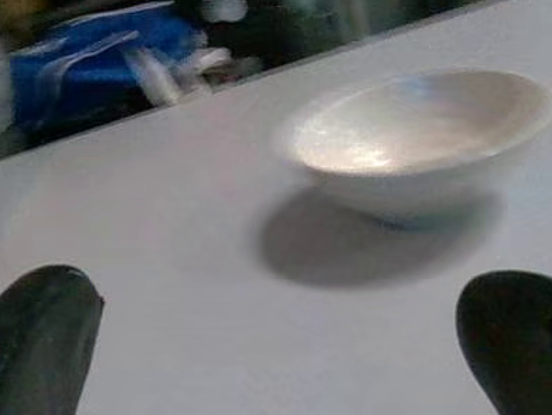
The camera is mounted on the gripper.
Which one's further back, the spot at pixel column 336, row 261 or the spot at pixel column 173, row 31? spot at pixel column 173, row 31
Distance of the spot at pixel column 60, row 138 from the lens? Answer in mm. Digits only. 865
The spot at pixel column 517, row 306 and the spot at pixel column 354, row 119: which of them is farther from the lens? spot at pixel column 354, row 119
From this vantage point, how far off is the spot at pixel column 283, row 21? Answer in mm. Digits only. 1003
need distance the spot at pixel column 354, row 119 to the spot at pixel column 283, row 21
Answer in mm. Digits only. 652
